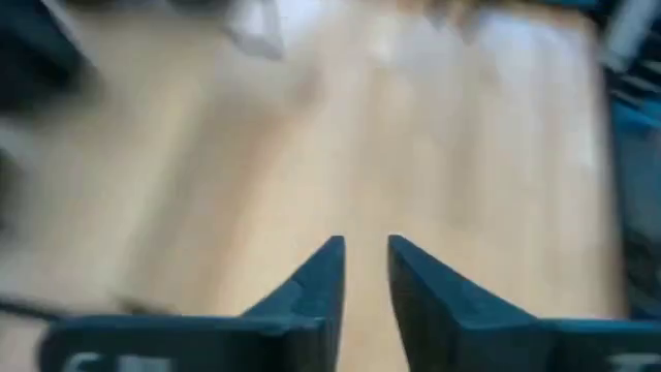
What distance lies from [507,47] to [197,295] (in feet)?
1.96

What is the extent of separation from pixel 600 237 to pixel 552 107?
0.665 ft

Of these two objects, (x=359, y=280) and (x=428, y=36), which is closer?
(x=359, y=280)

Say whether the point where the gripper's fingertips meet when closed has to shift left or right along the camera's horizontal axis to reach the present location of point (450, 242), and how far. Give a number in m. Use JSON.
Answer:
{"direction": "right", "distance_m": 0.141}

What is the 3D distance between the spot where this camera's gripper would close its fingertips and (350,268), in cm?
31.2

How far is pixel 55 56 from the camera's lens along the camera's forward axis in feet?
0.81

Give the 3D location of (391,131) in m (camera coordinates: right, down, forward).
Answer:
(0.084, -0.083, 0.483)

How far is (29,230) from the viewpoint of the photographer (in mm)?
403

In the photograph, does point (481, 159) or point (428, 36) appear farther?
point (428, 36)

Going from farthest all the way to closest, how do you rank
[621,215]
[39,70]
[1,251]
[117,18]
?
[117,18], [621,215], [1,251], [39,70]

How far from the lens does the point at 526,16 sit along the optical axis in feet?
1.90

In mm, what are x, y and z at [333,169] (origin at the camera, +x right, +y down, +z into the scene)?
(0, -27, 457)

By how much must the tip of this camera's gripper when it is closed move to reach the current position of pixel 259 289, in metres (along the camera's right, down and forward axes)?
(-0.098, 0.100, 0.289)

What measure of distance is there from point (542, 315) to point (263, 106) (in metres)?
0.46

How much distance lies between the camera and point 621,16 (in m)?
0.55

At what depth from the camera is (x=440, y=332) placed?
64 millimetres

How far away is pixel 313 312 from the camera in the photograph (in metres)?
0.06

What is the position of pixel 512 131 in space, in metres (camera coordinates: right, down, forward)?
(0.266, -0.086, 0.492)

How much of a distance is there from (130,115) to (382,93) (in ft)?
1.20

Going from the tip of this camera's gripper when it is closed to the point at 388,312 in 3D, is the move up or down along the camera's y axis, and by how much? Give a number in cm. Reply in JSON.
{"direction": "down", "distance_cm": 12.7}

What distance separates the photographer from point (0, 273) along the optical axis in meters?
0.39

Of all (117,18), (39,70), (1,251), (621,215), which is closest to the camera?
(39,70)

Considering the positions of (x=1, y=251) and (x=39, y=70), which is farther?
(x=1, y=251)

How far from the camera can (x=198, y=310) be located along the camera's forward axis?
1.269ft

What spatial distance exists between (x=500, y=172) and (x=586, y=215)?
0.13m

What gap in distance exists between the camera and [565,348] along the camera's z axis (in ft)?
0.12
